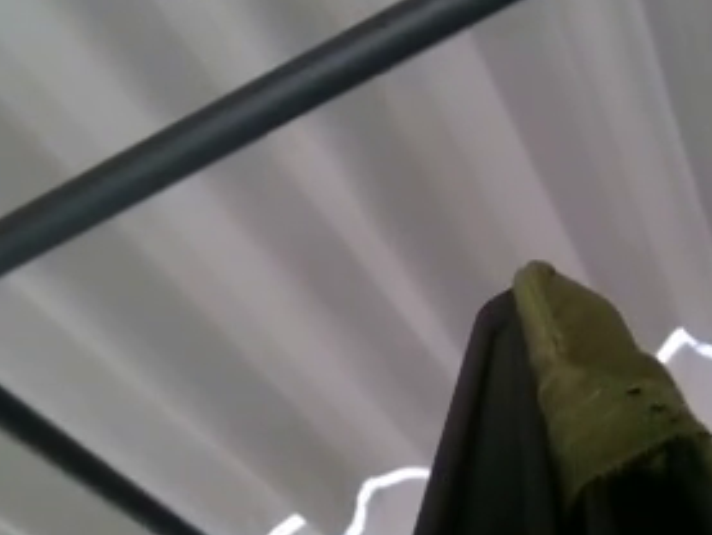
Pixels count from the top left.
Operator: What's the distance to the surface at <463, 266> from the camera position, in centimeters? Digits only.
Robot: 128.1
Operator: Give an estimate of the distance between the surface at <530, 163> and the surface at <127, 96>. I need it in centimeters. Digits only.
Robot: 53.6
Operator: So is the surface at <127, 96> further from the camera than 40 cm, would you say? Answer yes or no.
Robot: yes
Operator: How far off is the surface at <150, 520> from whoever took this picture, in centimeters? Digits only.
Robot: 59.6
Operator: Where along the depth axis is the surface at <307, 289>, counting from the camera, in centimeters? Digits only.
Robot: 126.2
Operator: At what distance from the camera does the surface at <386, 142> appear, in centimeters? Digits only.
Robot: 112.8
